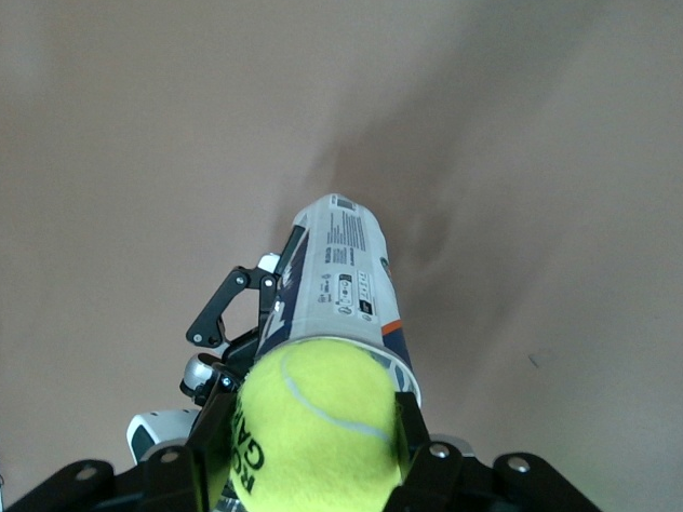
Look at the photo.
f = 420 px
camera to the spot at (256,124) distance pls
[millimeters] around 386 millimeters
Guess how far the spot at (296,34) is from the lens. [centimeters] around 34.5 centimeters
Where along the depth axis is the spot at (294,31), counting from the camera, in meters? around 0.344 meters
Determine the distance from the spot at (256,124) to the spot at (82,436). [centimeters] around 64.4 centimeters
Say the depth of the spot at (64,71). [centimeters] around 40.0 centimeters
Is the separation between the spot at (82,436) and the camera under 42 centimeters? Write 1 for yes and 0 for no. 0
